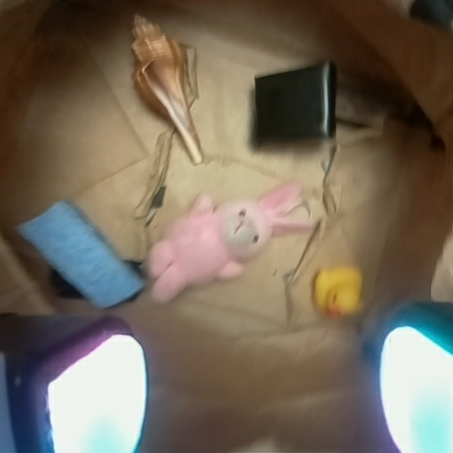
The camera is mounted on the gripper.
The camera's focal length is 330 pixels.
Input: To push the yellow duck off the farther of the photo's left and right edges, which side of it do I poke, right or left?
Options: left | right
Output: right
Input: If this photo were mirrored top-to-bottom, would the pink plush bunny appear on the left or right of the yellow duck?
Options: right | left
Output: left
